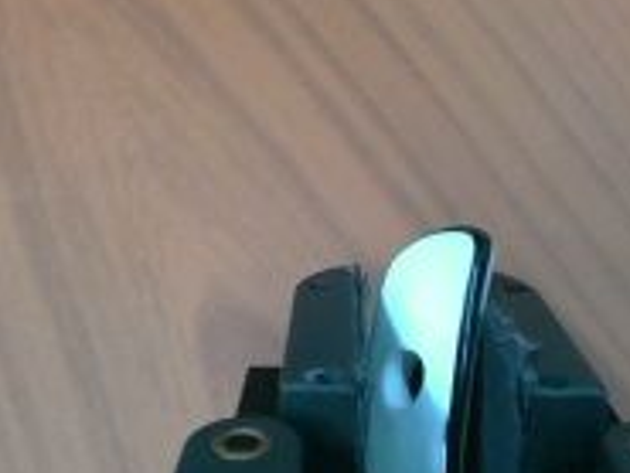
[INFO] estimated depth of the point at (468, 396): 0.080 m
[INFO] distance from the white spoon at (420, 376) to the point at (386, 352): 0.005 m
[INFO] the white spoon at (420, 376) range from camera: 0.084 m
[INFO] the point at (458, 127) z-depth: 0.126 m
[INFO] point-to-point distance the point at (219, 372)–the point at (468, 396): 0.048 m
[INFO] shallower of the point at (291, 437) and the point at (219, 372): the point at (291, 437)
